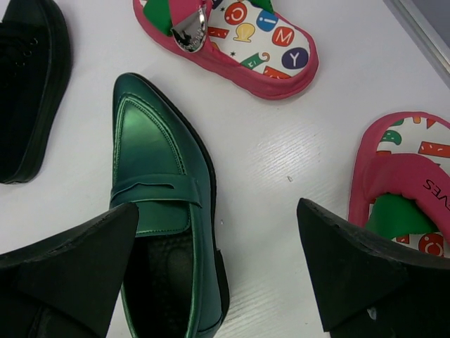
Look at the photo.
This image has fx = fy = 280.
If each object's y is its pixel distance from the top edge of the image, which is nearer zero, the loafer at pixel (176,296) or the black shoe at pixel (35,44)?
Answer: the black shoe
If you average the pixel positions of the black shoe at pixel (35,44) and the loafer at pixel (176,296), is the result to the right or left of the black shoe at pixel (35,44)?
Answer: right
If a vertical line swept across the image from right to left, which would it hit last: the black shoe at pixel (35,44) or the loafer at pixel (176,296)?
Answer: the black shoe
